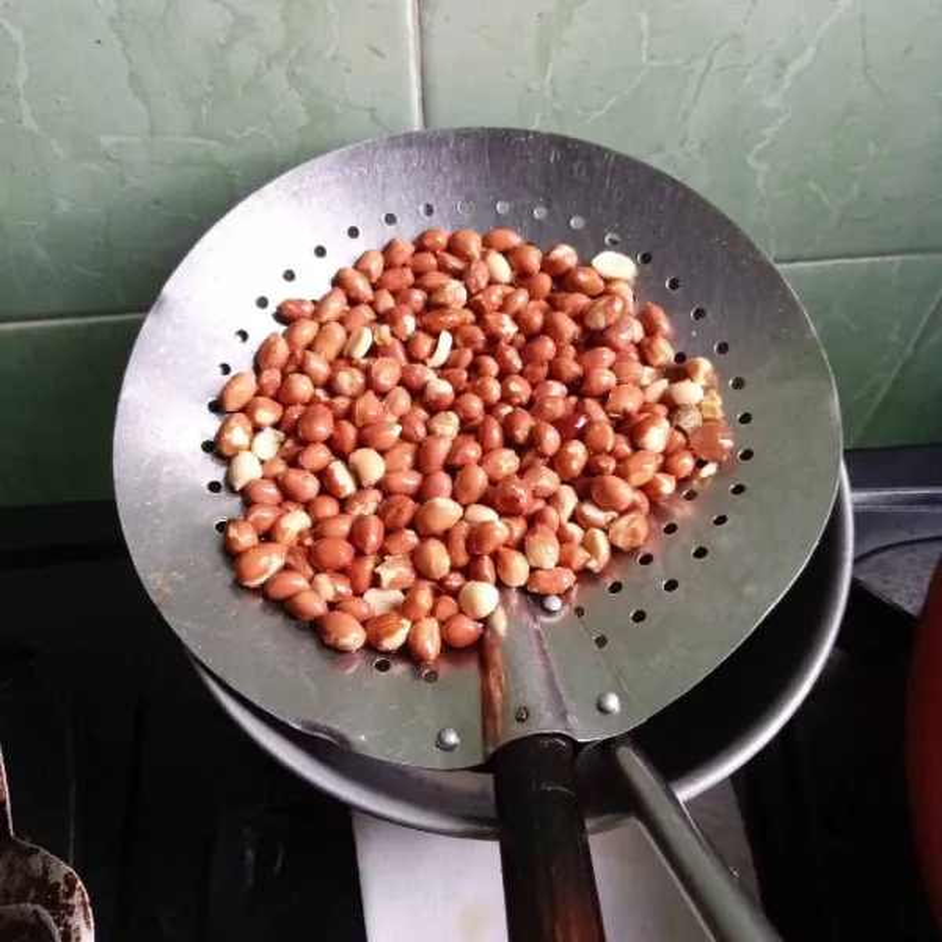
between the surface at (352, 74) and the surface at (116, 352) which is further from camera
Looks like the surface at (116, 352).
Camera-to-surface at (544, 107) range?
Maybe 51.7 cm.
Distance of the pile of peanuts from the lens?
The pile of peanuts sits about 50.9 cm away.
